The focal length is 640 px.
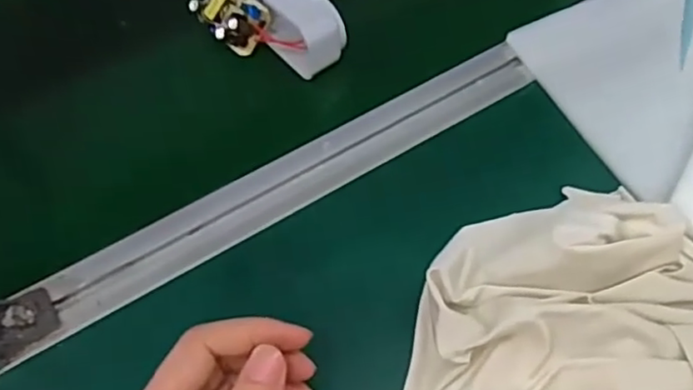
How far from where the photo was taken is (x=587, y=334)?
287mm

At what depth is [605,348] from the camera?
0.29 metres

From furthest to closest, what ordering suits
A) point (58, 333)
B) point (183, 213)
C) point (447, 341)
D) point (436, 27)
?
1. point (436, 27)
2. point (183, 213)
3. point (58, 333)
4. point (447, 341)

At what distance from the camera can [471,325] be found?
1.009ft

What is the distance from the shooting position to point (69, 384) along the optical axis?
383mm

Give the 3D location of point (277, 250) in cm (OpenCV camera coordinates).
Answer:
(-3.8, 3.3, 38.3)

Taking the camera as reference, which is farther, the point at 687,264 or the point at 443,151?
the point at 443,151

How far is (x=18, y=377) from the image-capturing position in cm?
37.2

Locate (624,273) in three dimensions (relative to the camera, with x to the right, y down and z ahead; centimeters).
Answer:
(14.6, 4.1, 32.0)

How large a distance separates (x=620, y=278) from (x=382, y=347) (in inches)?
5.57

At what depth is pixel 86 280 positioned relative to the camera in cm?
38.1

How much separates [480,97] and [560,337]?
193mm

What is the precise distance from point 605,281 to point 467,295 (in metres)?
0.07

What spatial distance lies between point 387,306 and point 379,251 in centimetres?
3.5

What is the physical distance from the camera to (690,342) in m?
0.28

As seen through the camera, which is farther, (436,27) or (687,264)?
(436,27)

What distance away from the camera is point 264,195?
0.41 m

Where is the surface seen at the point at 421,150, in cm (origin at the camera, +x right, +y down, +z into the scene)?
(5.1, -2.9, 42.3)

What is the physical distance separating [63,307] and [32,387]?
0.154ft

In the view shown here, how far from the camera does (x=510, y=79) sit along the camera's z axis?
0.43 metres

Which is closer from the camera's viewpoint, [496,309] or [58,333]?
[496,309]

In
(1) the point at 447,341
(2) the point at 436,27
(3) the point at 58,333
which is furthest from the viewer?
(2) the point at 436,27

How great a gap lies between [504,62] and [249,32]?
0.591 feet
